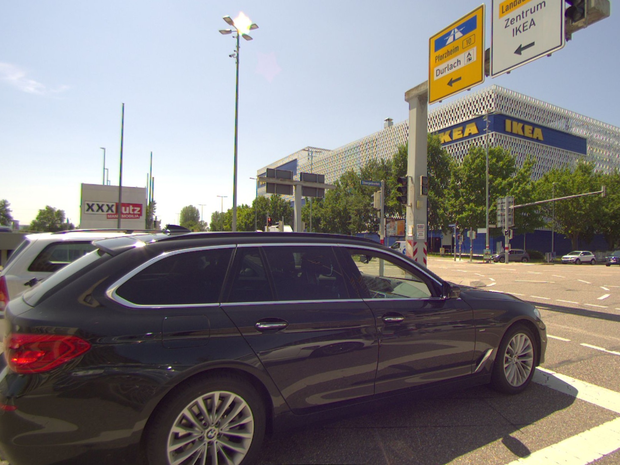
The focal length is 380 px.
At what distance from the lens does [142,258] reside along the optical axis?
2.29 meters

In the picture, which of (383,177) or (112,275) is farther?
(383,177)

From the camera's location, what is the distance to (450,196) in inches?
2092

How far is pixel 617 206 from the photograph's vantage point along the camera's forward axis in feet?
164

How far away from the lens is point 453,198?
2103 inches

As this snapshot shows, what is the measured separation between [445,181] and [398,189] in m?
54.1

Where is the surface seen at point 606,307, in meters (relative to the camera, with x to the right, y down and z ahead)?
(6.45, 1.57, 8.05)

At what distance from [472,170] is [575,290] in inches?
1730

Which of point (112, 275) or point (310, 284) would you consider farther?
point (310, 284)

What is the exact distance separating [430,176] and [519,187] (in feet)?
53.4

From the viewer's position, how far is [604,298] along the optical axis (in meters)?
9.32

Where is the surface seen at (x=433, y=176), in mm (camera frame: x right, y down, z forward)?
(19320, -8414, 58957)

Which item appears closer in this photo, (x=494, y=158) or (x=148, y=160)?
(x=148, y=160)

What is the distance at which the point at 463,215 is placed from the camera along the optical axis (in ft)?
172

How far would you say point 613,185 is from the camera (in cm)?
5490

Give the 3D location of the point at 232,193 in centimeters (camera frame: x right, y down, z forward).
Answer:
(-469, -229, 2340)

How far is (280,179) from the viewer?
27785 mm

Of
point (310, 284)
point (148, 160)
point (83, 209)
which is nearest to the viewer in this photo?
point (310, 284)

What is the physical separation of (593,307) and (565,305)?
1.65ft

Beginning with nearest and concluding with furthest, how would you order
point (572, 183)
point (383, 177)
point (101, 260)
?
point (101, 260), point (572, 183), point (383, 177)

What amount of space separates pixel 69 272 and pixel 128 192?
3546 cm

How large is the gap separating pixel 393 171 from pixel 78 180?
47780mm

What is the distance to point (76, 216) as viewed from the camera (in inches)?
1291
